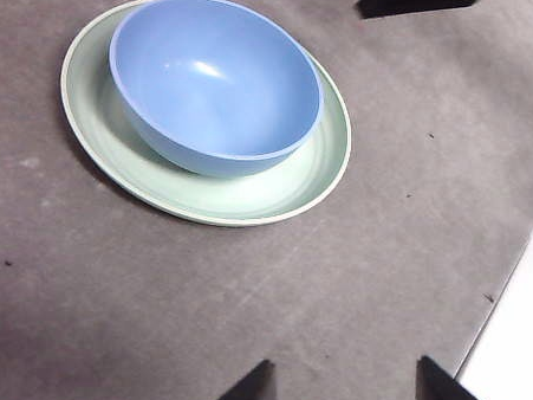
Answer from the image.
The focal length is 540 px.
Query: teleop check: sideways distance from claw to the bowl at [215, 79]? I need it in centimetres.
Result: Left: 10.2 cm.
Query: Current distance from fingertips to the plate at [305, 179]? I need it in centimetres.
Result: 29.7 cm.
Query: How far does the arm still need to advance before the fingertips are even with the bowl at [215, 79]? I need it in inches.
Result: 12.7 in.
